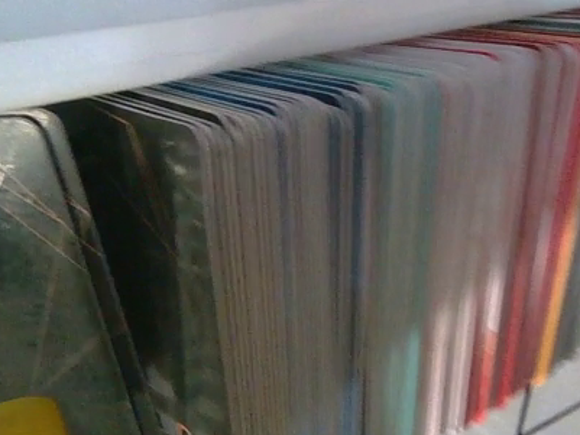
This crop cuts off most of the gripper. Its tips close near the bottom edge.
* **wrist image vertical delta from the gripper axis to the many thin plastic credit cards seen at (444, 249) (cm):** up 1.9
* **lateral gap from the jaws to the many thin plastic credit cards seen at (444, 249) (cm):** right 1.9
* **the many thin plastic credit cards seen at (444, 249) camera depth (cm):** 10.5
